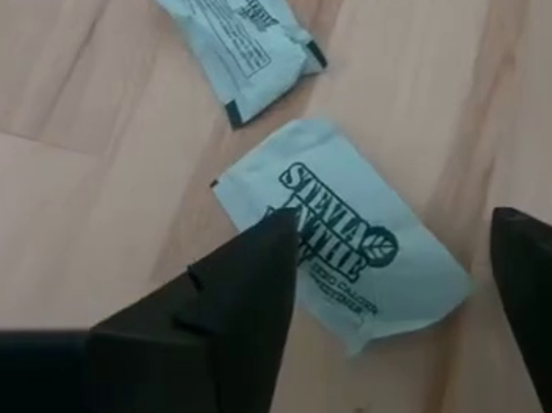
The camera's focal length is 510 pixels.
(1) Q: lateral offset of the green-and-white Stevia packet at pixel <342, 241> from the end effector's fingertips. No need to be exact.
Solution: Left: 1 centimetre
